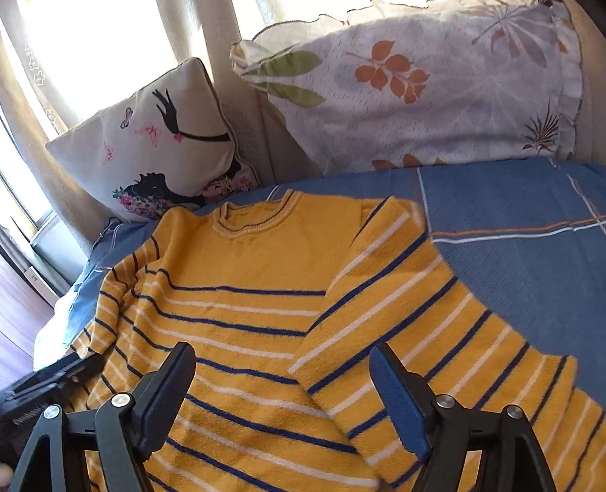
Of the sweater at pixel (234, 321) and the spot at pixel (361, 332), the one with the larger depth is the sweater at pixel (234, 321).
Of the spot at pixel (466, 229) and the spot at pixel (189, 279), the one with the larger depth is the spot at pixel (189, 279).
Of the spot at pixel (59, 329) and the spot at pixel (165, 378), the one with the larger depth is the spot at pixel (59, 329).
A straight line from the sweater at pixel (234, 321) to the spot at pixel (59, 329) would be 15.9 in long.
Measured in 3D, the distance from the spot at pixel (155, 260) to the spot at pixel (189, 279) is 2.7 in.
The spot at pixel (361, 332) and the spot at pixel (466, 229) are 6.3 in apart.
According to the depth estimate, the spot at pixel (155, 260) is 12.5 in from the camera.
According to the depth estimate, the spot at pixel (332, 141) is 14.1 in from the camera.
